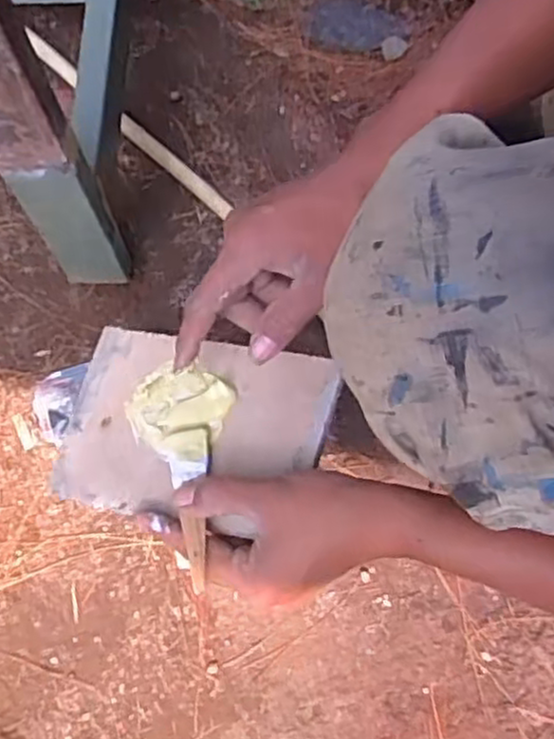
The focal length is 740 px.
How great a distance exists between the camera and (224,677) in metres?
0.625

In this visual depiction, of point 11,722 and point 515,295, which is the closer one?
point 515,295

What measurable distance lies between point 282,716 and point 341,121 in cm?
58.5

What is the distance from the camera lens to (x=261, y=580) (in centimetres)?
41.9

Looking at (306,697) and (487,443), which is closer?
(487,443)

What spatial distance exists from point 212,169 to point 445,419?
1.754 ft

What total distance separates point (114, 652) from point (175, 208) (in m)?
0.432

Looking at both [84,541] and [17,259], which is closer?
[84,541]

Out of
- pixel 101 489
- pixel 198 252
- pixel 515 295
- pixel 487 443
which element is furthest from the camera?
pixel 198 252

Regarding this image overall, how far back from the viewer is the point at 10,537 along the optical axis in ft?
2.174

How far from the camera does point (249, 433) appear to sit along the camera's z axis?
491 millimetres

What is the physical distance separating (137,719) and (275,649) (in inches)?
5.12

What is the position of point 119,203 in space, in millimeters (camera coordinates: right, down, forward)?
(-162, -170, 765)

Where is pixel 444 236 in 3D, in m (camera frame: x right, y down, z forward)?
(0.065, -0.051, 0.288)

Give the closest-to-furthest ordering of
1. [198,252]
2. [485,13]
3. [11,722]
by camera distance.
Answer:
[485,13] → [11,722] → [198,252]

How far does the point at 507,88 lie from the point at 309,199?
131 mm

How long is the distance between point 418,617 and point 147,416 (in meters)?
0.317

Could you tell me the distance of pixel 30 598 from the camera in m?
0.645

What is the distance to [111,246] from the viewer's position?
67.6cm

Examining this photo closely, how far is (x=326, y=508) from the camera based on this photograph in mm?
425

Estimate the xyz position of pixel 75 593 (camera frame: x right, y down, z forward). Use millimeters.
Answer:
(-179, 199, 647)

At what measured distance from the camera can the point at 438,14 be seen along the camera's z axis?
82.1 cm

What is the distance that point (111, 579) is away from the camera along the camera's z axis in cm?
65.0
